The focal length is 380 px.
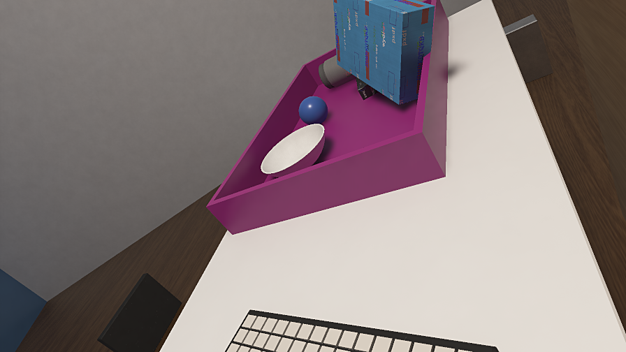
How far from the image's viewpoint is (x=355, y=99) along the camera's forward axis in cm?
87.9

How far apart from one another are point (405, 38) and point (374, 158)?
23.0 centimetres

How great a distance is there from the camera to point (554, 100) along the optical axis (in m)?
1.816

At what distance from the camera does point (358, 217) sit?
535mm

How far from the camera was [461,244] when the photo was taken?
40.0 cm

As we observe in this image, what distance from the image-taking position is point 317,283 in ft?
1.566

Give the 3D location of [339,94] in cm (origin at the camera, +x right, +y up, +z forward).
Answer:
(6.8, 20.5, 96.3)

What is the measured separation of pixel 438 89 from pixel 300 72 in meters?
0.532

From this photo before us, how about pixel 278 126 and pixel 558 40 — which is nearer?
pixel 278 126

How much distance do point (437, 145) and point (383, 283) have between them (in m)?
0.201

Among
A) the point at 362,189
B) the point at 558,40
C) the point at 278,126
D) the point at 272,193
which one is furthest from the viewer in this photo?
the point at 558,40

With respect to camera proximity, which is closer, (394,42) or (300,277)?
(300,277)

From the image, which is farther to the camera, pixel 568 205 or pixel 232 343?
pixel 232 343

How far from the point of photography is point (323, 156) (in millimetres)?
739

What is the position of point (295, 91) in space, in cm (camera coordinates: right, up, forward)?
(-4.5, 22.5, 101.6)

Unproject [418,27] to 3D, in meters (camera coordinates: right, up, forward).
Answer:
(0.167, 0.236, 0.609)

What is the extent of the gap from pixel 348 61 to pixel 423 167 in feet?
1.256

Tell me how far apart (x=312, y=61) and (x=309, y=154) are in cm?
48.8

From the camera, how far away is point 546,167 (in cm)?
41.7

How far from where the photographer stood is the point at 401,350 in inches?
12.92

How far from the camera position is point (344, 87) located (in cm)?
98.4

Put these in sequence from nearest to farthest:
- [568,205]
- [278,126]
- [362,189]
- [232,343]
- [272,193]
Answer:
1. [568,205]
2. [232,343]
3. [362,189]
4. [272,193]
5. [278,126]

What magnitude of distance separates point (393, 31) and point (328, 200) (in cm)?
29.5
